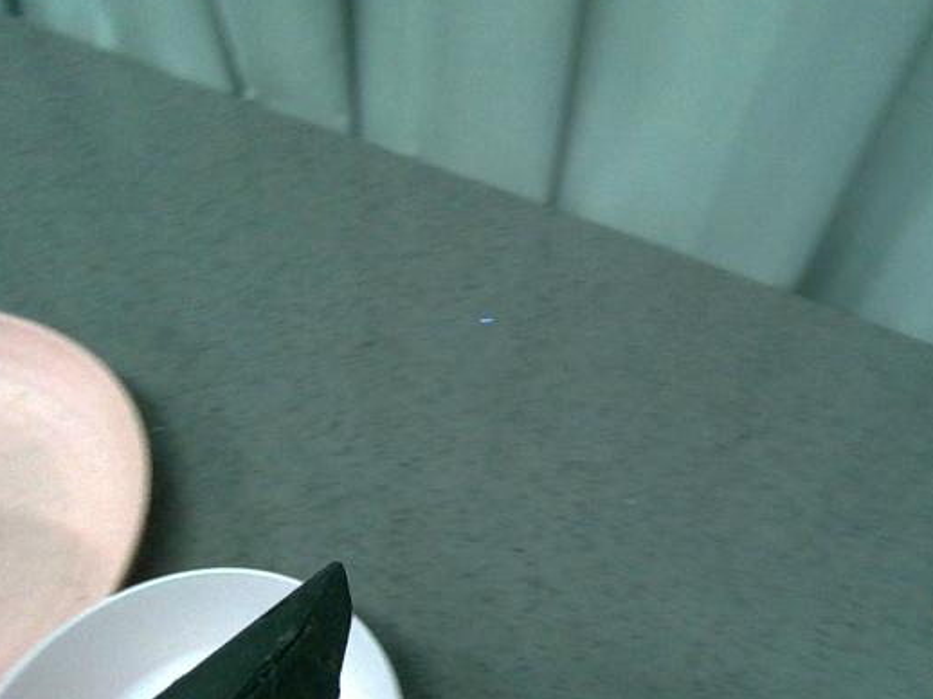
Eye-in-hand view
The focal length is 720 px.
How far off is the plate at x=144, y=636 from whoever took this picture? I need it in centimetres.
about 24.6 centimetres

What's the left-right and up-down distance between where the gripper is pointing and the plate at x=144, y=636? I need it in centimetres.
15.6 centimetres left, then 11.8 centimetres down

